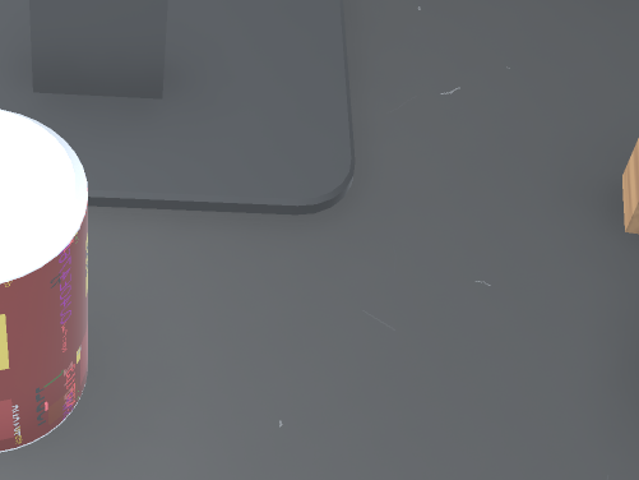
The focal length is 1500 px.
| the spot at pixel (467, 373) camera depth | 0.59 m |
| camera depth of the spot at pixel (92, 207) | 0.62 m |
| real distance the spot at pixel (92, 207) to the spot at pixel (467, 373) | 0.17 m |
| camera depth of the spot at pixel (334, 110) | 0.65 m |
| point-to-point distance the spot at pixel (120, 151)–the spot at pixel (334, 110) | 0.10 m |
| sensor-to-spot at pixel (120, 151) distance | 0.62 m |
